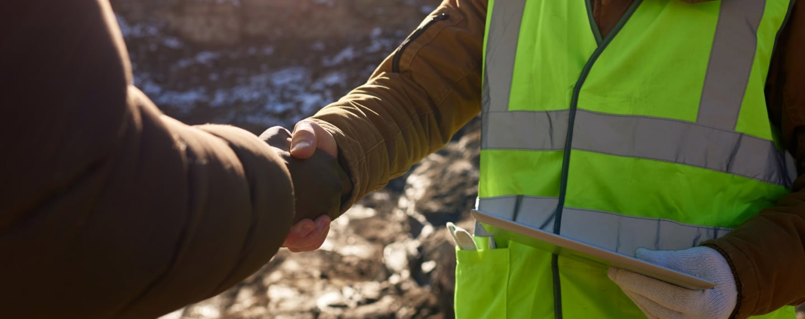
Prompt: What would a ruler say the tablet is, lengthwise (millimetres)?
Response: About 244 mm, I think.

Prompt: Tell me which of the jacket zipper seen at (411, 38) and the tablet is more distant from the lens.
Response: Probably the jacket zipper.

